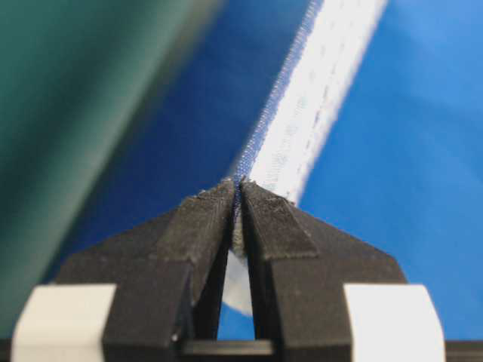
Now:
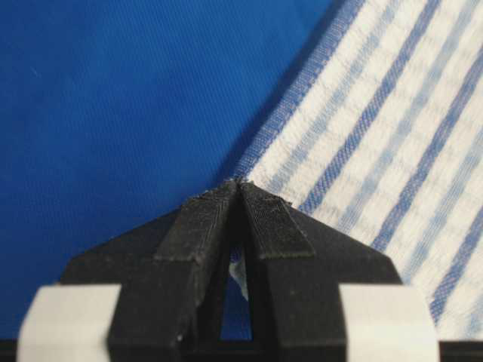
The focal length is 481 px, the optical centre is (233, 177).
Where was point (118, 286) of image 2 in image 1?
on the gripper
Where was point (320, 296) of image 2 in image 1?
on the gripper
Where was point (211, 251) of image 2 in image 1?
on the gripper
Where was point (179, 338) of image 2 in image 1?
on the gripper
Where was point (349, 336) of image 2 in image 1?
on the gripper
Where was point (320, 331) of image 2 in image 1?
on the gripper
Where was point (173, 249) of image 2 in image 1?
on the gripper
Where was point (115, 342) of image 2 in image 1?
on the gripper
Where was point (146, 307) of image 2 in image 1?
on the gripper
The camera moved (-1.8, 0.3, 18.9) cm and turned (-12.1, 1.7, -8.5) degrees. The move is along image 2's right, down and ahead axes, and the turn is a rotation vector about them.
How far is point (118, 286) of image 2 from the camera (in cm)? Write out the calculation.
Same point in image 1: it moves with the camera, so can't triangulate
Depth by eye ≈ 8.4 cm
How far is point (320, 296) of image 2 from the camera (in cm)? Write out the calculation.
Same point in image 1: it moves with the camera, so can't triangulate
Depth by eye ≈ 8.3 cm
